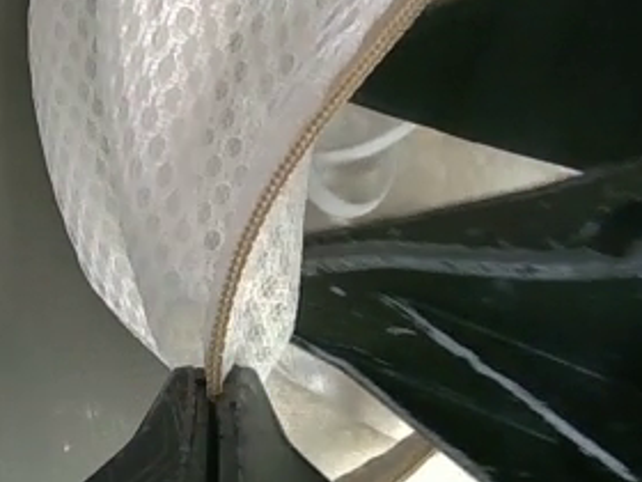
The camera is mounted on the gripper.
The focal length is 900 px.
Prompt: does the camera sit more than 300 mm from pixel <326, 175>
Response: No

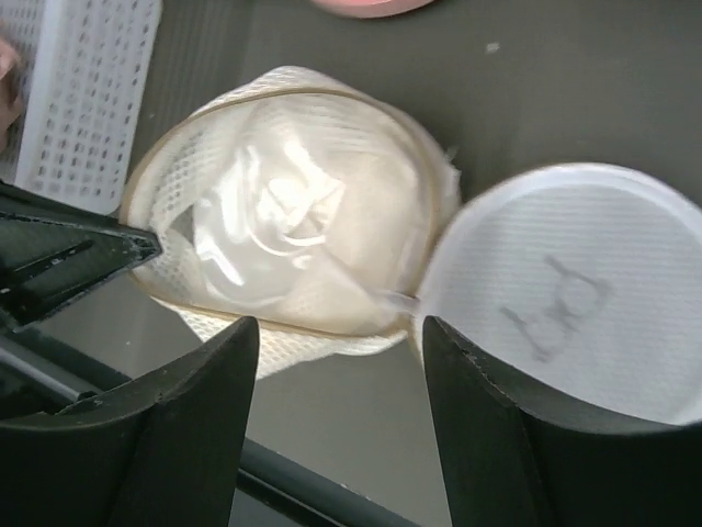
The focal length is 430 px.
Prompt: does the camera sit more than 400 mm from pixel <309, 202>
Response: No

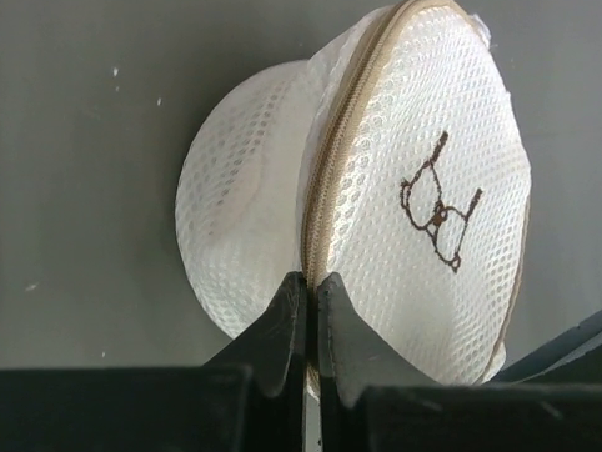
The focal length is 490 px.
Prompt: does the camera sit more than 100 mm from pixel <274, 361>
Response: No

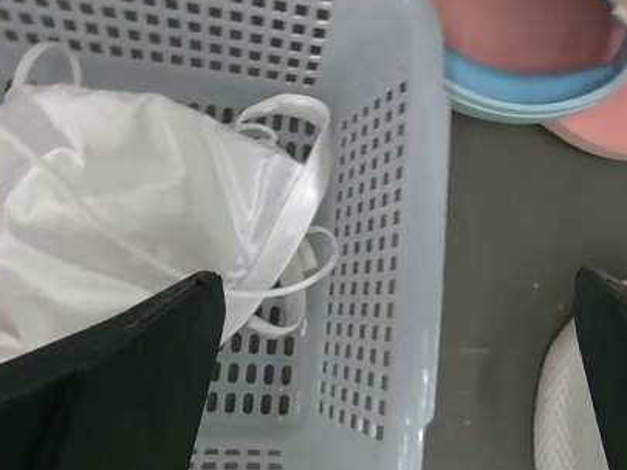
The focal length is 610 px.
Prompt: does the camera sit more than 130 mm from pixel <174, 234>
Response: Yes

